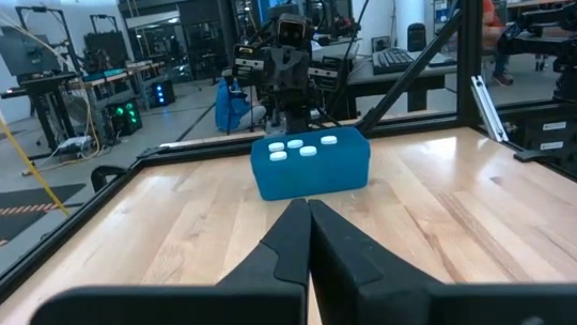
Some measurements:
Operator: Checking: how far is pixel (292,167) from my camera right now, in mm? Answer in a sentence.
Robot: The camera is separated from pixel (292,167) by 516 mm.
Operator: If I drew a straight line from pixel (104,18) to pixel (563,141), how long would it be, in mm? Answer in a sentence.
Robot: Pixel (104,18) and pixel (563,141) are 5435 mm apart.
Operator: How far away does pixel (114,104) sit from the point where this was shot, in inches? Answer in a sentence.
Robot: The depth of pixel (114,104) is 179.7 in.
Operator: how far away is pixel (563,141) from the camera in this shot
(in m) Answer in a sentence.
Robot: The camera sees pixel (563,141) at a depth of 0.744 m.
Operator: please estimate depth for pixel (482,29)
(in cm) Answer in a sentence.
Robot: The distance from the camera to pixel (482,29) is 67.3 cm.
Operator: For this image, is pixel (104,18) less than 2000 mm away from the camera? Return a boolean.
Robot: False
